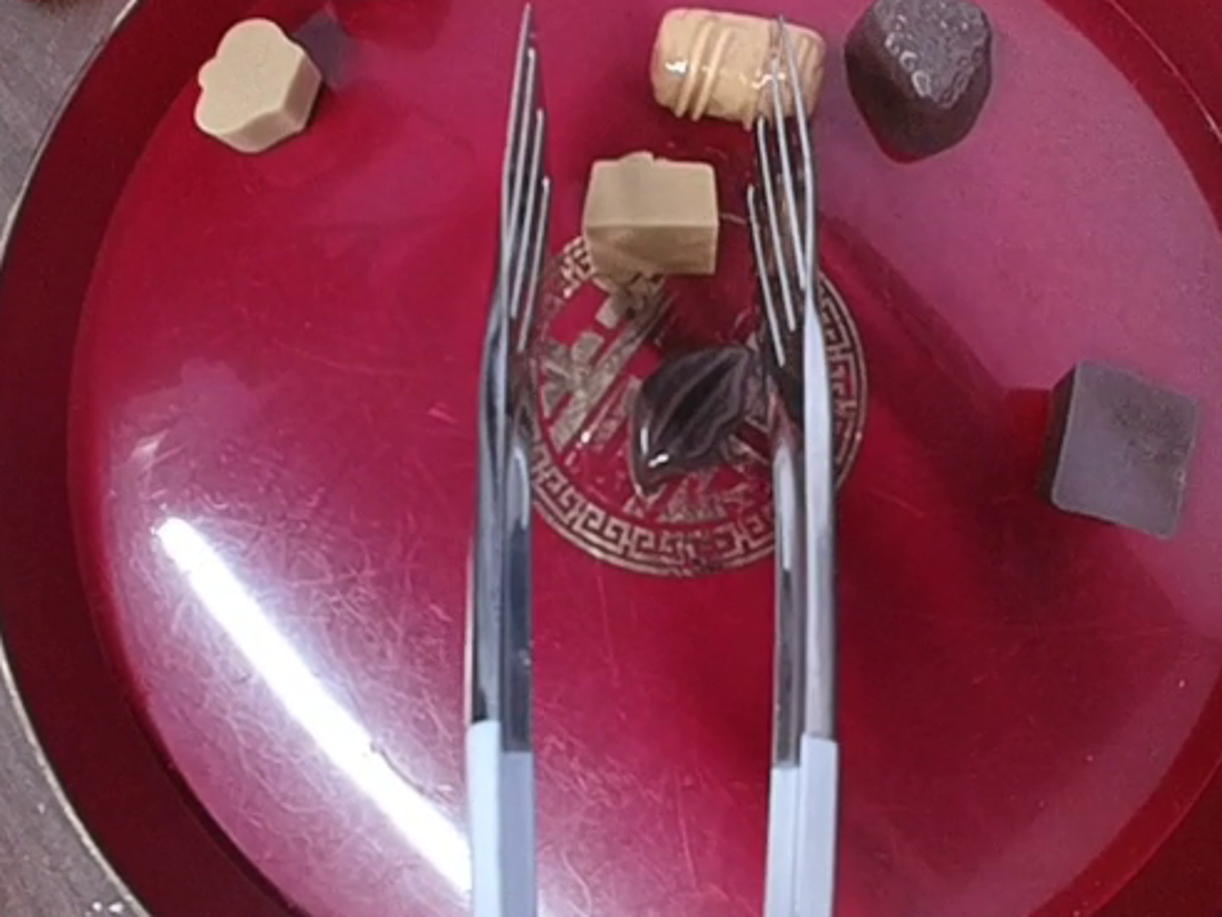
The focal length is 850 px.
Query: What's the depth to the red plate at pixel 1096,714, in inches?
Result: 6.0
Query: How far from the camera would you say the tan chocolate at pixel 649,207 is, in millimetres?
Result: 134
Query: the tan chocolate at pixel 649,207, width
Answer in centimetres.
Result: 2.2
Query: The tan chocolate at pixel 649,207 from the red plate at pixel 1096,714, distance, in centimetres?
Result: 13.0
